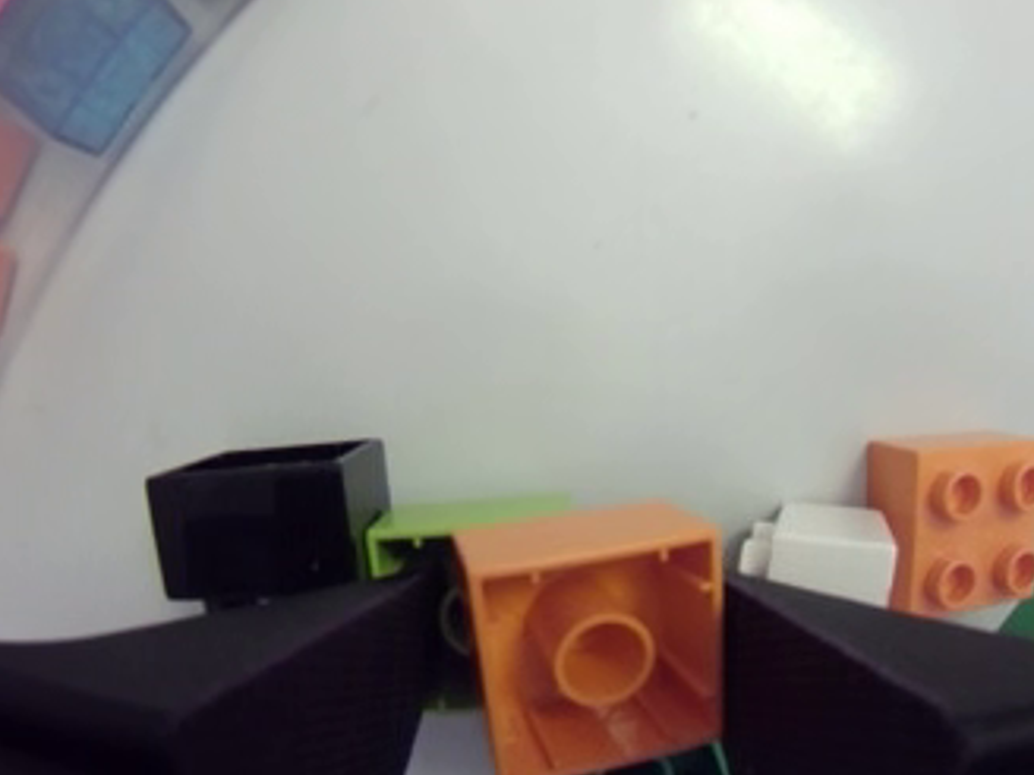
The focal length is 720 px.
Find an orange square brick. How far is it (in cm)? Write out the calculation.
Pixel: (591, 584)
Edges: (481, 661), (720, 618)
Span in pixels = sqrt((720 - 481)^2 + (661 - 618)^2) = 243 px
Real span ≈ 3.1 cm
Depth = focal length * real span / span in pixels = 720 * 3.1 / 243 = 9.2 cm
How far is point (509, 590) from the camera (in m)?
0.088
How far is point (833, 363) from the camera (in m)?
0.129
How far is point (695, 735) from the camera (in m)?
0.086
